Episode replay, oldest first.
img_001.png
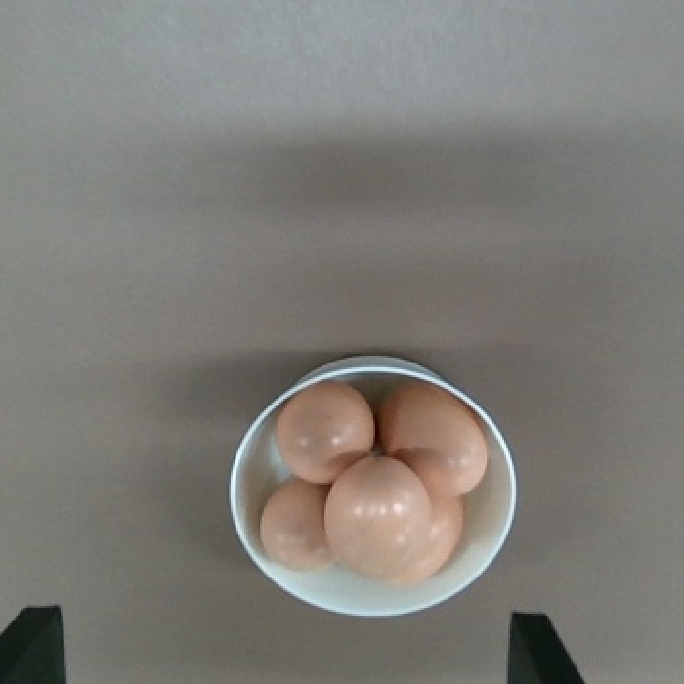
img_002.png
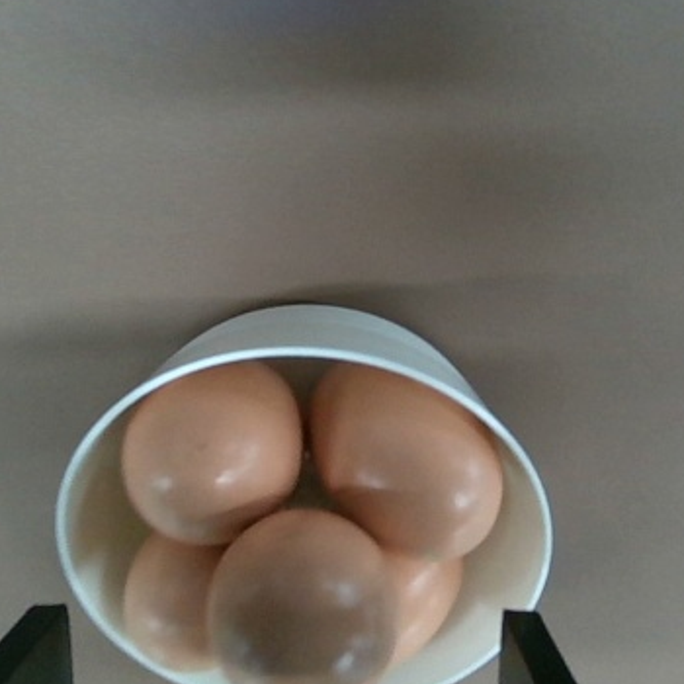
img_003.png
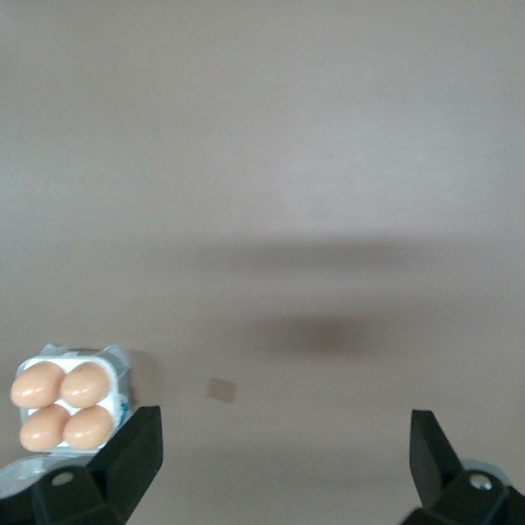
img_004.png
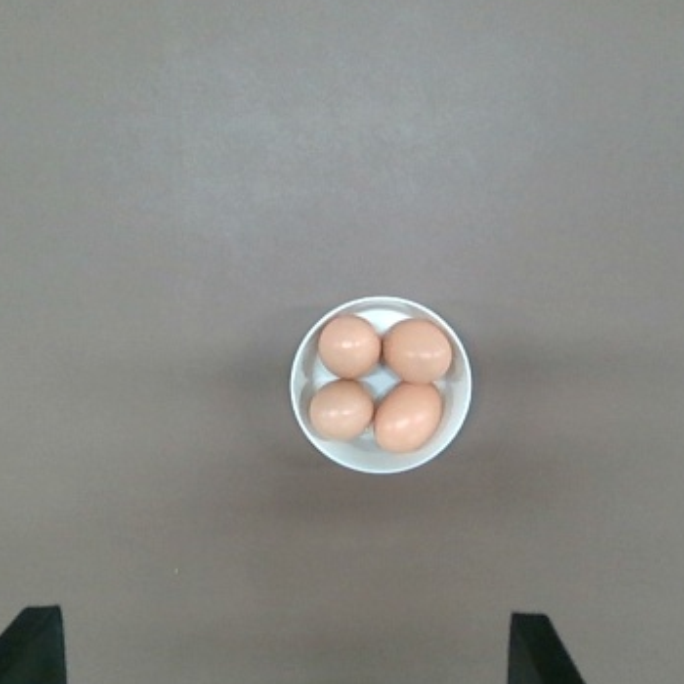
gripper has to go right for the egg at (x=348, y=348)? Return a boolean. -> True
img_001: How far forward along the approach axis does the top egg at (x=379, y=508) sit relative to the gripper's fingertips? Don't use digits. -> Twelve centimetres.
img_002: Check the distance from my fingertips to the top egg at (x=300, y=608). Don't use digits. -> One centimetre.
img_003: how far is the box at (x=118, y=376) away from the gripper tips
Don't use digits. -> Thirty-three centimetres.
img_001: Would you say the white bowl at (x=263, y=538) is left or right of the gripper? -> Left.
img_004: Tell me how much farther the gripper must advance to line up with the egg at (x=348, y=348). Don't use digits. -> Thirty-three centimetres.
